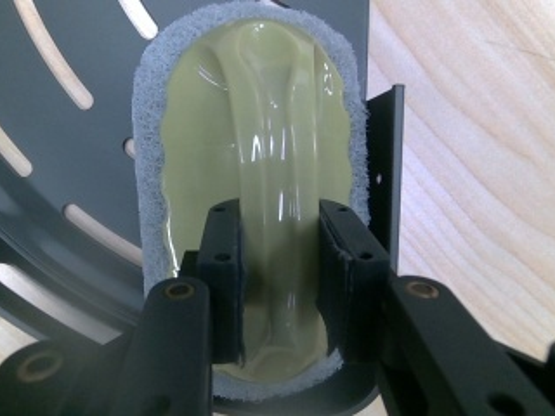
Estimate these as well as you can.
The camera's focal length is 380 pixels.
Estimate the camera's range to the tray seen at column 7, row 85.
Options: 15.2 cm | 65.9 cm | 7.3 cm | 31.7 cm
15.2 cm
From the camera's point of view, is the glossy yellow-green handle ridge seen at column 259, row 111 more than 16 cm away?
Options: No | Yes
No
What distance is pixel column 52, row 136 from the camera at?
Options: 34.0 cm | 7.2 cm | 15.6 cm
15.6 cm
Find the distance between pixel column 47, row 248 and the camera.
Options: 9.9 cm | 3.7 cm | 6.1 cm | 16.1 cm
16.1 cm
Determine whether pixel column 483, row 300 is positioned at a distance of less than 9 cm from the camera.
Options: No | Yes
No
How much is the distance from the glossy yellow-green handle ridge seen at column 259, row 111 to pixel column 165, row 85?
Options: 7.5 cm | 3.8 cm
3.8 cm
